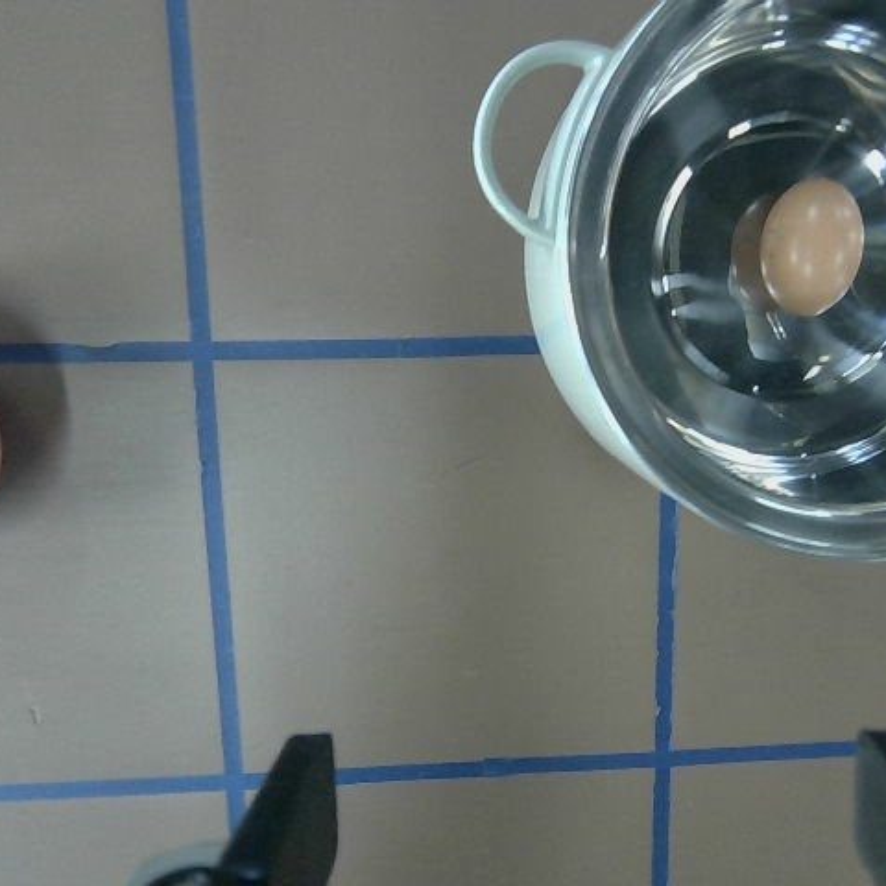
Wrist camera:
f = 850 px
How far away along the pointing direction is the egg @ 811,235 from the gripper fingertips? [millimeters] Tell me briefly.
It's 222 millimetres.
What would it take, sideways and vertically, for the arm to point at the egg @ 811,235? [millimeters] Reply in plain English.
112 millimetres to the right and 126 millimetres up in the end effector's frame.
